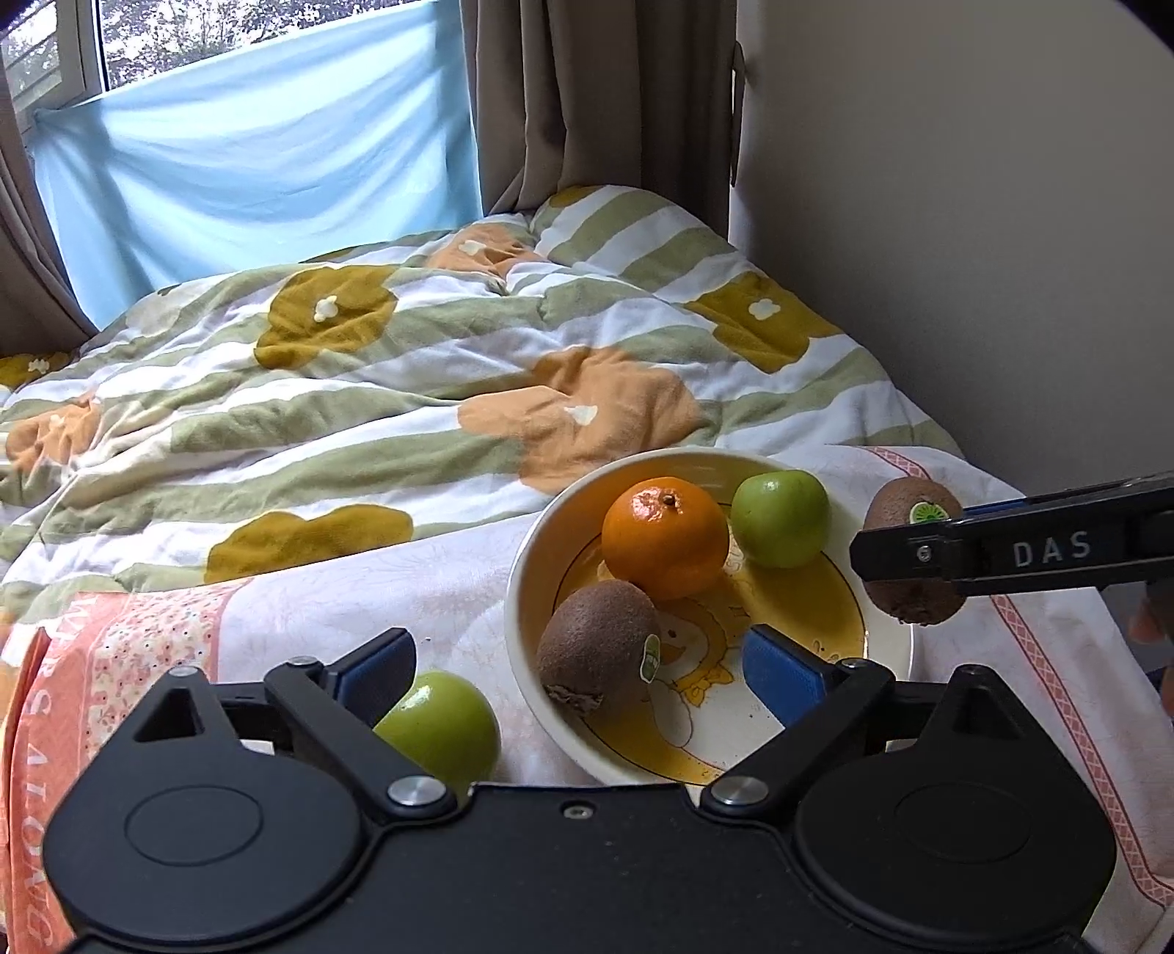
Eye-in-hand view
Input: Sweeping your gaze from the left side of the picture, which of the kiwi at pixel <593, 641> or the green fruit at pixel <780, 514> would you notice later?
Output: the green fruit
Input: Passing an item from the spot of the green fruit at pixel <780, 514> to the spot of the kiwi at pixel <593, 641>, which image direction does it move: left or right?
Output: left
